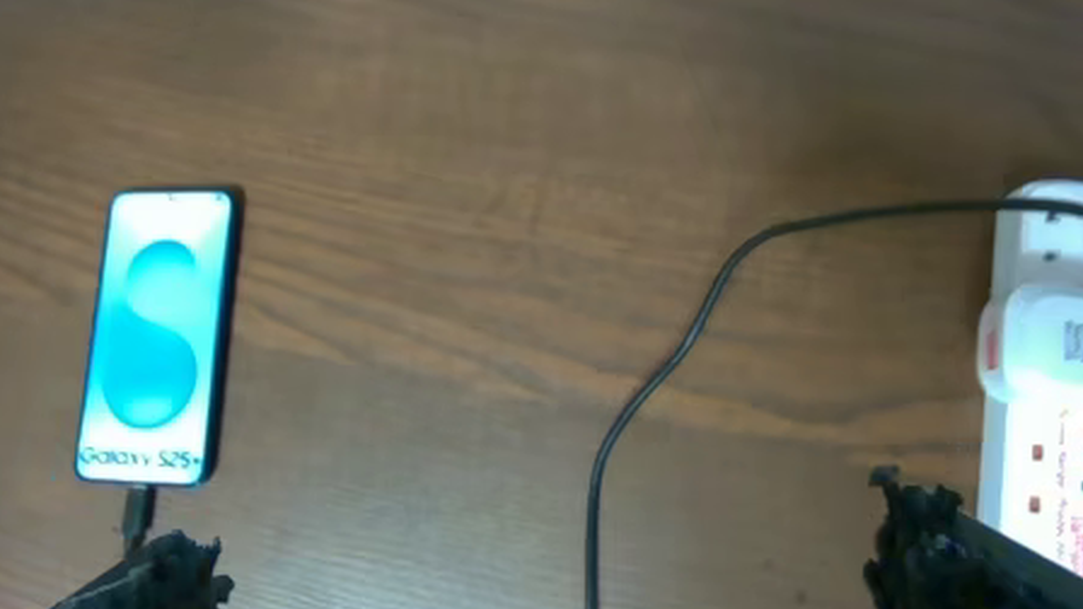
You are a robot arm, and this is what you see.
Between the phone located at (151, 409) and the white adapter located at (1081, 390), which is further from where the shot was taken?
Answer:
the phone
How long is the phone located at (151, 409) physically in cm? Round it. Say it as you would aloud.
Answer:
fifteen centimetres
